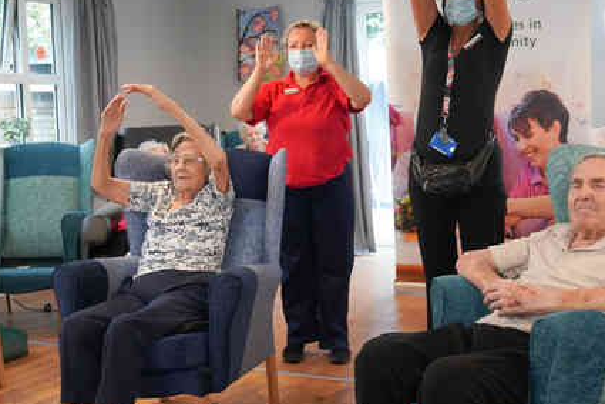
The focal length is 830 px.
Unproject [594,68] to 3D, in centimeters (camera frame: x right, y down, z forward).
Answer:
(235, -107, 658)

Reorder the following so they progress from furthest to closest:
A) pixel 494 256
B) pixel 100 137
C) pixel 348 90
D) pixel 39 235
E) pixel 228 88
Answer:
pixel 228 88, pixel 39 235, pixel 348 90, pixel 100 137, pixel 494 256

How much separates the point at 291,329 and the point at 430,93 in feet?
5.04

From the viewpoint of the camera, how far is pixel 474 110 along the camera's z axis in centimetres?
244

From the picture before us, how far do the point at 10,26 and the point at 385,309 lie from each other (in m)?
3.84

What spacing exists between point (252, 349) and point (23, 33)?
471cm

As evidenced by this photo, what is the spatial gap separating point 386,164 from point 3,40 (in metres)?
3.39

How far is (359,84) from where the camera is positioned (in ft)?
11.0

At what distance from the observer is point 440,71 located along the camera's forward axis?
2468 mm

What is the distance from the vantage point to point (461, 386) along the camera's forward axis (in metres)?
1.81

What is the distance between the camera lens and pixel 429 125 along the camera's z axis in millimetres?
2489

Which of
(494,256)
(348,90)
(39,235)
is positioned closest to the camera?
(494,256)

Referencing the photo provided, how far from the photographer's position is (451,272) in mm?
2556

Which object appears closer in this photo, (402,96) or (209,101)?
(402,96)

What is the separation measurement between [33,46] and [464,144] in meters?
5.26

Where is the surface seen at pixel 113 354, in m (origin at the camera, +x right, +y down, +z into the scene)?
(-0.53, 0.43, 2.38)

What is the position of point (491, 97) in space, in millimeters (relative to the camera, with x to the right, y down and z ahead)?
(569, -314, 2470)

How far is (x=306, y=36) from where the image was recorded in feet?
11.0

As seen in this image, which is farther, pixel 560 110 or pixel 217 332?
pixel 560 110

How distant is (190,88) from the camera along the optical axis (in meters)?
8.31

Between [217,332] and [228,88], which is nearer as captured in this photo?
[217,332]

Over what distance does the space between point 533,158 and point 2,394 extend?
2782mm

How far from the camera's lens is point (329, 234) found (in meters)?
3.51
